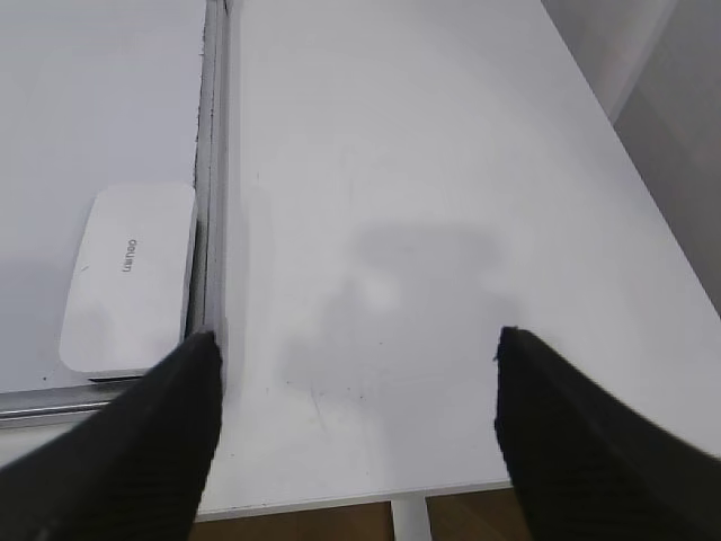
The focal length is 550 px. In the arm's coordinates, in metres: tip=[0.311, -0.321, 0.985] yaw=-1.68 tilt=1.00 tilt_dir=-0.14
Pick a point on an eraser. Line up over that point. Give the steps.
Eraser: pixel (127, 281)
Where the gripper would land: (334, 507)
Offset right in the image ~ -0.116 m
Offset up in the image ~ 0.112 m
Image right, in the arm's axes = (cos(yaw), sin(yaw)) = (cos(-1.68), sin(-1.68)) = (-0.109, -0.994)
Image up, in the arm's axes = (-sin(yaw), cos(yaw)) = (0.994, -0.109)
Move = offset right * image right + offset up * image up = -0.116 * (-0.109, -0.994) + 0.112 * (0.994, -0.109) = (0.124, 0.103) m
Target = tip + move = (0.311, -0.321) + (0.124, 0.103) = (0.435, -0.218) m
Distance to move = sqrt(0.124**2 + 0.103**2) = 0.161 m
Lined up to begin with (within 0.02 m)? 0.161 >= 0.02, so no
